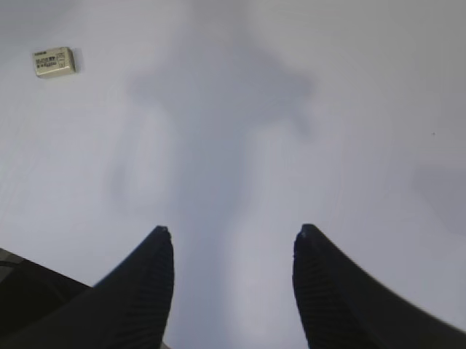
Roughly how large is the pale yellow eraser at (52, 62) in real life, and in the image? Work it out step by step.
Actual size ≈ 3.4 cm
Edge pixels: (35, 66), (73, 59)
Size in pixels = √((73 − 35)² + (66 − 59)²) = 39 px
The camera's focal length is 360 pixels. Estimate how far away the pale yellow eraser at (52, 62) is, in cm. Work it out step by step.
Depth = focal length × actual size ÷ size in pixels = 360 × 3.4 ÷ 39 = 31.4 cm
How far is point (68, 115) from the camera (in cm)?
33.7
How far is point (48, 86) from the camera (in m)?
0.34
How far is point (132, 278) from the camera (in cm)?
8.4
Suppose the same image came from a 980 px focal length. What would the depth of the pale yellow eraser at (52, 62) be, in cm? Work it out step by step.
Depth = focal length × actual size ÷ size in pixels = 980 × 3.4 ÷ 39 = 85.4 cm
